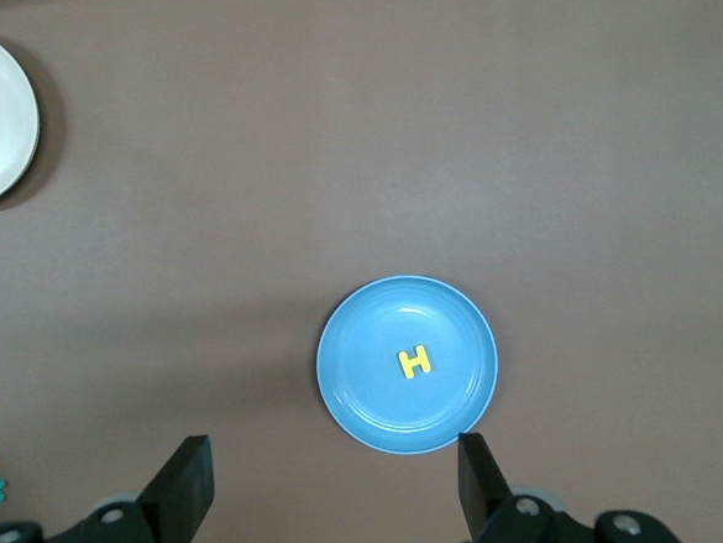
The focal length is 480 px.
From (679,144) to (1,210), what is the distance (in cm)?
77.2

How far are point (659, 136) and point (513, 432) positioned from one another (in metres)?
0.376

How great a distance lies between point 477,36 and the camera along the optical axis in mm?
531

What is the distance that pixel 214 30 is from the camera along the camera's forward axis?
532mm

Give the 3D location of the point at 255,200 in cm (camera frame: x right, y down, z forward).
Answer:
(-12.0, -7.9, 54.0)

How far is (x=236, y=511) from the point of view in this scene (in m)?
0.555

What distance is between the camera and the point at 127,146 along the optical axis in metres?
0.538

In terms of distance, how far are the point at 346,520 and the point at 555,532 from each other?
514 millimetres

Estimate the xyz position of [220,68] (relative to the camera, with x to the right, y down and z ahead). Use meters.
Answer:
(-0.158, -0.227, 0.534)

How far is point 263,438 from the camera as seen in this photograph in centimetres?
55.1

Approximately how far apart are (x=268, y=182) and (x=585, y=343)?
0.404m

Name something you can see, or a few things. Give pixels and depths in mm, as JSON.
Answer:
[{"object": "blue plate", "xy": [365, 395], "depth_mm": 540}]

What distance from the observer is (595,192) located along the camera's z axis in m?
0.536

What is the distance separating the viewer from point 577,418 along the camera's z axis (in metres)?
0.547

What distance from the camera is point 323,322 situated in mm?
544
